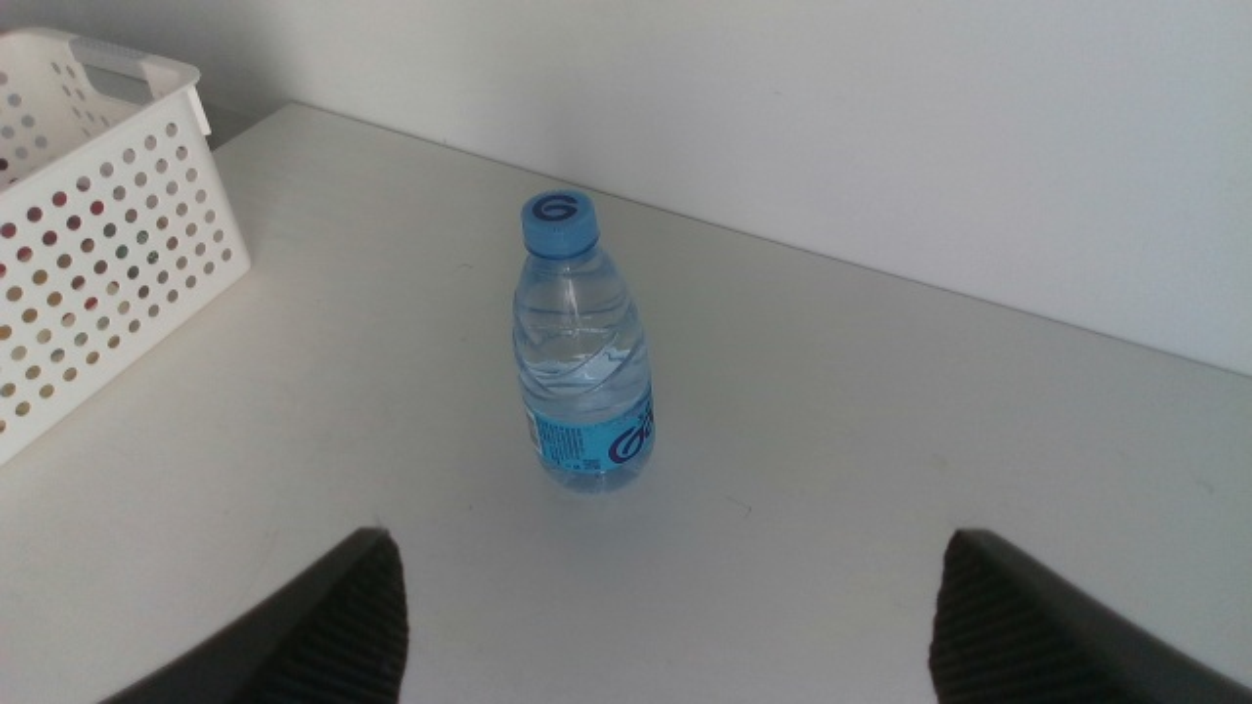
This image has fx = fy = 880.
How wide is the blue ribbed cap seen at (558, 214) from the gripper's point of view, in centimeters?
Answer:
3.0 centimeters or so.
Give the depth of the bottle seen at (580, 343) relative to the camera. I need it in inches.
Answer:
Depth: 15.5 inches.
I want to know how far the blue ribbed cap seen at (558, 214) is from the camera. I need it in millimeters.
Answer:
Maybe 367 millimeters.
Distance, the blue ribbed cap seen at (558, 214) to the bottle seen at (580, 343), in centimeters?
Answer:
It's about 6.0 centimeters.
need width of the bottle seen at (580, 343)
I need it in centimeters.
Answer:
6.0 centimeters, roughly.
